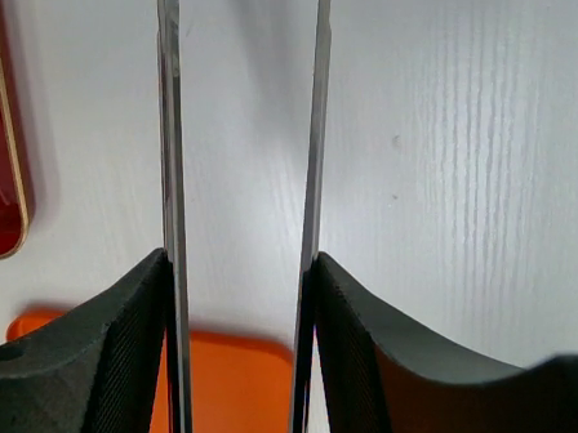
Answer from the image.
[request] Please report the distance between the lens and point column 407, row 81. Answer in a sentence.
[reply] The depth is 23.2 centimeters.
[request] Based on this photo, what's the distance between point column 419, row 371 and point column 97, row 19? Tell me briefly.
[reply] 23.0 centimeters or so.
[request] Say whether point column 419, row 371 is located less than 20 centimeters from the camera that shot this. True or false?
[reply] True.
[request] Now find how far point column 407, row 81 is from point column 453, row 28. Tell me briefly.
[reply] Just about 2.9 centimeters.
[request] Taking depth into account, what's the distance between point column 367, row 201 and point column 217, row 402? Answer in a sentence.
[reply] It comes to 15.9 centimeters.
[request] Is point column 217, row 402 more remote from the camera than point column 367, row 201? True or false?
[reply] True.
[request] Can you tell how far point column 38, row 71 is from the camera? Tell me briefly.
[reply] Maybe 24.6 centimeters.
